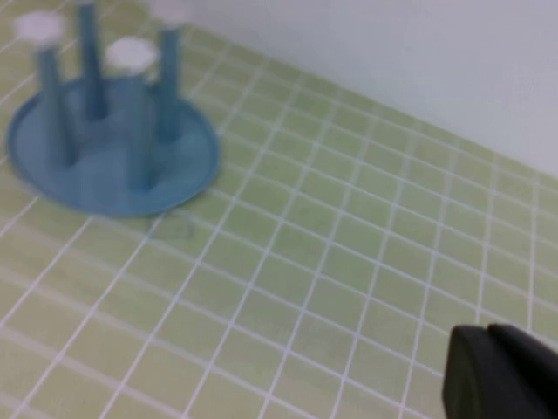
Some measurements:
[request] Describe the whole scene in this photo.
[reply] A green surface with a grid of pale lines fills most of the view. At the upper left is a round blue base with several upright blue posts that have pale tops. A dark, blurry shape shows at the lower right edge, and a plain pale area is at the upper right.
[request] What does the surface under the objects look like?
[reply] It is a light green surface with a grid of pale lines, like tiles.
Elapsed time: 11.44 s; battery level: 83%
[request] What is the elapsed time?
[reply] The elapsed time is 11.44 s.
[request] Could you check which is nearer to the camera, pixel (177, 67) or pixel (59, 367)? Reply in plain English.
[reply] The nearer one is pixel (59, 367).
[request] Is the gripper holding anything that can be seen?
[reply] No, nothing can be seen held in the gripper.
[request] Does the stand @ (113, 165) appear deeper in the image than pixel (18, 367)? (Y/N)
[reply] Y
